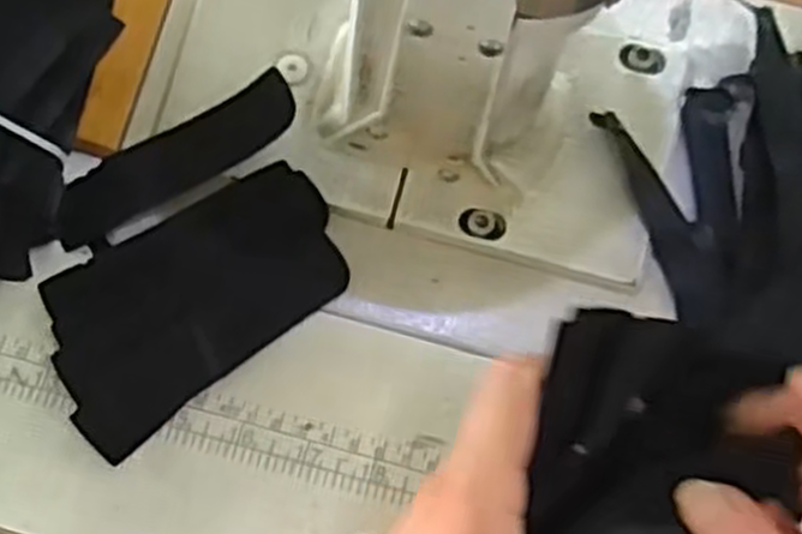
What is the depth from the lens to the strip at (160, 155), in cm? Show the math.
Edge pixels: (55, 232), (294, 93)
Physical size parallel to the image plane ≈ 10.8 cm
Apparent size = √((294 − 55)² + (232 − 93)²) = 276 px
Focal length ≈ 950 px
Depth = focal length × physical size ÷ apparent size = 950 × 10.8 ÷ 276 = 37.2 cm
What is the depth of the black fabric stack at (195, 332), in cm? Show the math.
Edge pixels: (63, 388), (318, 193)
Physical size parallel to the image plane ≈ 12.2 cm
Apparent size = √((318 − 63)² + (388 − 193)²) = 321 px
Depth = focal length × physical size ÷ apparent size = 950 × 12.2 ÷ 321 = 36.1 cm
